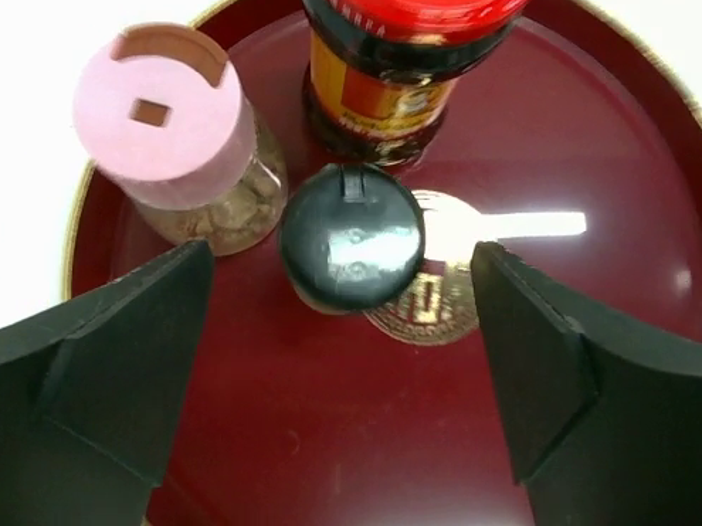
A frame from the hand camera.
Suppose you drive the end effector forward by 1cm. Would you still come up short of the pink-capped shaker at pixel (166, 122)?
Yep.

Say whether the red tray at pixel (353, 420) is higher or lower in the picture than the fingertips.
Lower.

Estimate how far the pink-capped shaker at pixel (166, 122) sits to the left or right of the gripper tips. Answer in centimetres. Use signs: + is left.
+4.6

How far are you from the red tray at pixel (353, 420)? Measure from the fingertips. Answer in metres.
0.120

